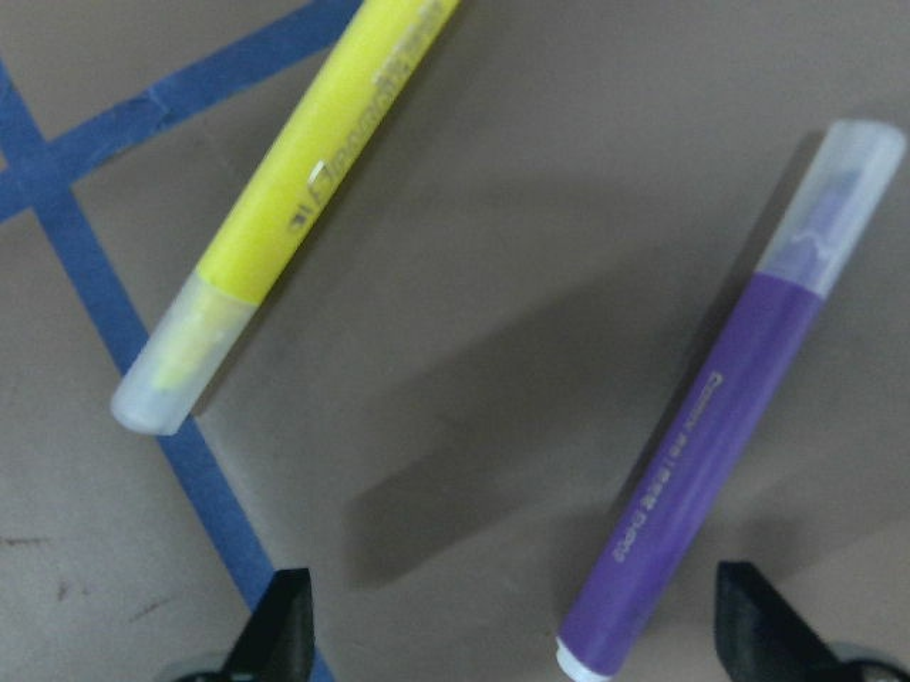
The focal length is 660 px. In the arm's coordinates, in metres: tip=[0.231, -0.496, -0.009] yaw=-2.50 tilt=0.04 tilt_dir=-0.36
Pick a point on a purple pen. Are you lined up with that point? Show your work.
Purple pen: at (855, 164)
Spot straight below the gripper: (510, 579)
Gap right in the picture ≈ 0.073 m
Gap up in the picture ≈ 0.096 m
Picture right, in the arm's axes = (cos(yaw), sin(yaw)) = (cos(-2.50), sin(-2.50)) = (-0.801, -0.598)
Picture up, in the arm's axes = (-sin(yaw), cos(yaw)) = (0.598, -0.801)
Move = gap right × picture right + gap up × picture up = 0.073 × (-0.801, -0.598) + 0.096 × (0.598, -0.801) = (-0.001, -0.121) m
New position = tip + move = (0.231, -0.496) + (-0.001, -0.121) = (0.230, -0.617) m
Distance to move = √((-0.001)² + (-0.121)²) = 0.121 m
Lined up (within 0.02 m)? 0.121 ≥ 0.02, so no
